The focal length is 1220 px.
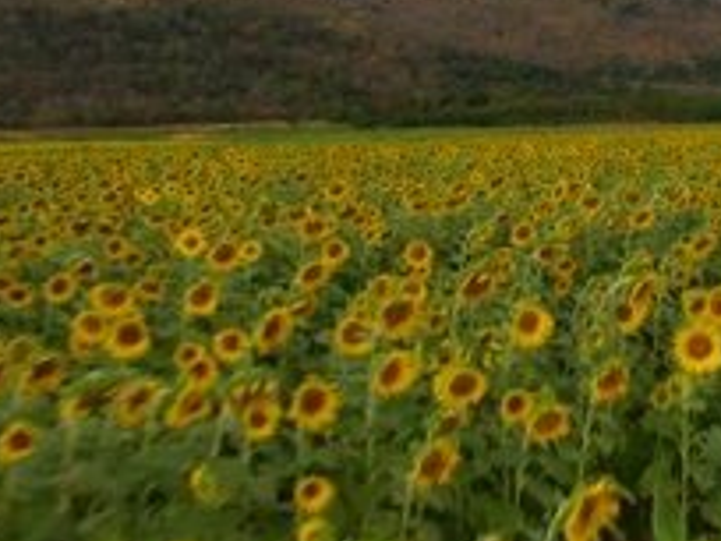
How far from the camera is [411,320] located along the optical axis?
348 centimetres

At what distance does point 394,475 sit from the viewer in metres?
3.07

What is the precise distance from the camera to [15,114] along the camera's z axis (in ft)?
194

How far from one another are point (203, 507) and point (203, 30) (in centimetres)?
7290

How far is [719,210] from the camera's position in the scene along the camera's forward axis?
7.03m

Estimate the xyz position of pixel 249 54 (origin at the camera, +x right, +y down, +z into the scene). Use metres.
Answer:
(-6.00, -12.25, 71.28)

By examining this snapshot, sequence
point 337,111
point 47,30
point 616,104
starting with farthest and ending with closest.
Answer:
point 47,30 > point 337,111 > point 616,104

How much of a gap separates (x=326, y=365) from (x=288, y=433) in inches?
26.6

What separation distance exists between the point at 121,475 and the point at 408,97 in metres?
66.6

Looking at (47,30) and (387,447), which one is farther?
(47,30)

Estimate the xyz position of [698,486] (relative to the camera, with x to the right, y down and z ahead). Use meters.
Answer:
(0.92, 0.59, 3.27)

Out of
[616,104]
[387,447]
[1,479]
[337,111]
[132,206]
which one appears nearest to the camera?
[1,479]

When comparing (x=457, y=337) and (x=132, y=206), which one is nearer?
(x=457, y=337)

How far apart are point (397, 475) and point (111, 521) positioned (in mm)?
666

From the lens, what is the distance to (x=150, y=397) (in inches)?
125

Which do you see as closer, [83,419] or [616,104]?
[83,419]

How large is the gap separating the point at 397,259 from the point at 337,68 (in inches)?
2622

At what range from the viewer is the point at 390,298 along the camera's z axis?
12.0ft

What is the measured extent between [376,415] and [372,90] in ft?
221

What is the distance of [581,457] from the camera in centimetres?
298

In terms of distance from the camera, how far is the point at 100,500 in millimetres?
2848

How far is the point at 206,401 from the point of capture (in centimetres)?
315

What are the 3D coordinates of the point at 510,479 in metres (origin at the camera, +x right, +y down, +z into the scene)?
(0.40, 0.55, 3.23)
